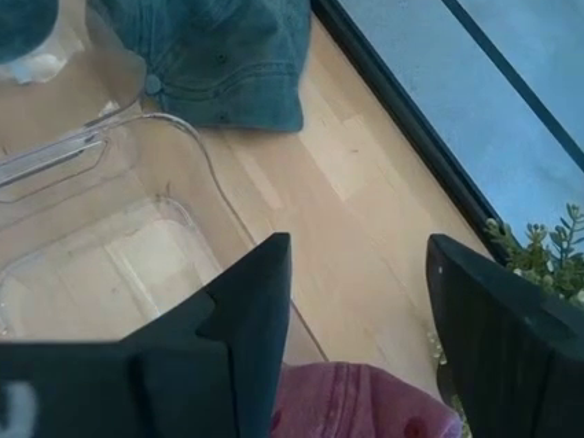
What forward distance along the gripper's axis separates the fingertips from the pink cloth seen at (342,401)? Measure in centimeters. -> Approximately 4.3 cm.
by how far is the pink cloth above or below the gripper axis in the wrist cam image
Measure in centimeters. -> Down by 8.6 cm.
